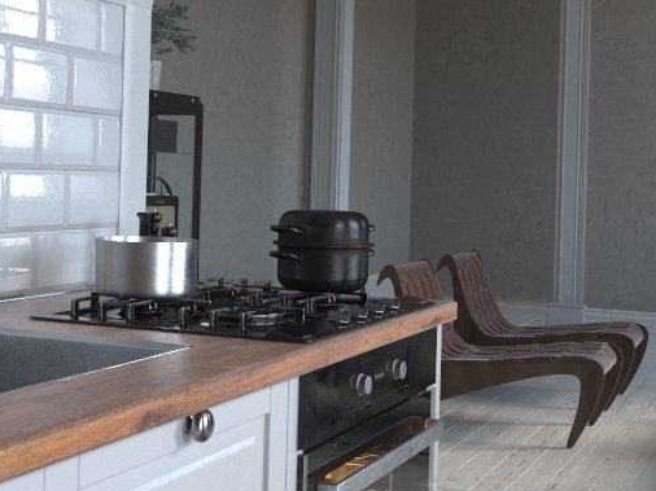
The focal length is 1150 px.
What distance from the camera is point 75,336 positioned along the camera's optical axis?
67.2 inches

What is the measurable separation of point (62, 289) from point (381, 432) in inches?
29.1

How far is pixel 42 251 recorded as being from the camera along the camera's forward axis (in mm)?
2251

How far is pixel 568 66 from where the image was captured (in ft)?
24.3

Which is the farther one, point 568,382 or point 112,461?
point 568,382

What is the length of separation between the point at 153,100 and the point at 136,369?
152 inches

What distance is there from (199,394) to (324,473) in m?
0.46

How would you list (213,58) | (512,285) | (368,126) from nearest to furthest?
(213,58)
(368,126)
(512,285)

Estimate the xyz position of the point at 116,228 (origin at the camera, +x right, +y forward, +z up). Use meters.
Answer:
(-0.46, 2.50, 0.04)

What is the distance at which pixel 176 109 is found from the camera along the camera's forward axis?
17.6ft

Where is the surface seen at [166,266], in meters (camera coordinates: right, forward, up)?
(-0.27, 1.92, -0.03)

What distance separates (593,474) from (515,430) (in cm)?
74

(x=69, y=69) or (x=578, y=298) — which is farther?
(x=578, y=298)

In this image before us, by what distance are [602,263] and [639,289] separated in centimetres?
29

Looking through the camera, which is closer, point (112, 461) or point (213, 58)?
point (112, 461)

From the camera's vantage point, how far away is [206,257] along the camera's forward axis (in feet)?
22.9

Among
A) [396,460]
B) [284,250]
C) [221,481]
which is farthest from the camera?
[284,250]

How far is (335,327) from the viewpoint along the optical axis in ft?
5.95

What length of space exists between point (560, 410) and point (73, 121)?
380cm

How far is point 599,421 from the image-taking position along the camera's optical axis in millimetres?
5331

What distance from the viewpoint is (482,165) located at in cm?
1009

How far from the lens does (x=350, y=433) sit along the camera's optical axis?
1853mm

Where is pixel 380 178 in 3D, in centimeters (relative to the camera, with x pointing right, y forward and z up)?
(44, 965, 57)
